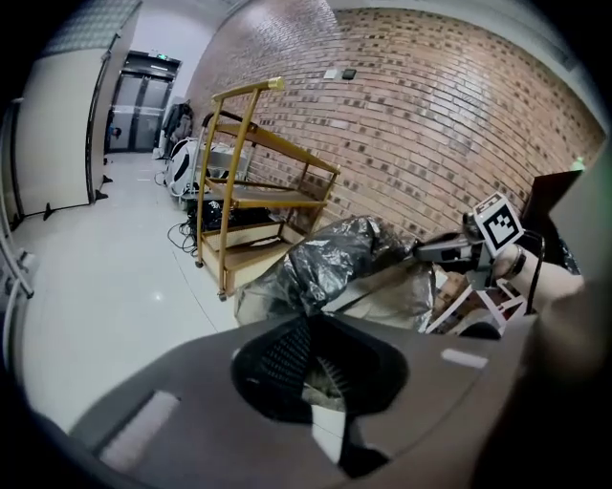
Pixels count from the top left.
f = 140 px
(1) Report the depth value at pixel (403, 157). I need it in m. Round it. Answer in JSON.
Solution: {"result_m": 0.67}
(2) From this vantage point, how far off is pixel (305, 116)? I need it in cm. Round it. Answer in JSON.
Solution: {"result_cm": 90}
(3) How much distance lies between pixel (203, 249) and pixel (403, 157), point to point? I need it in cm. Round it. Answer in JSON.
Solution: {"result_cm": 117}
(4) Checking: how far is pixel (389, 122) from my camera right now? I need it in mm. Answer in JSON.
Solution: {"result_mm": 645}
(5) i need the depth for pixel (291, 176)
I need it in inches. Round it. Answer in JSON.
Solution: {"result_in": 42}
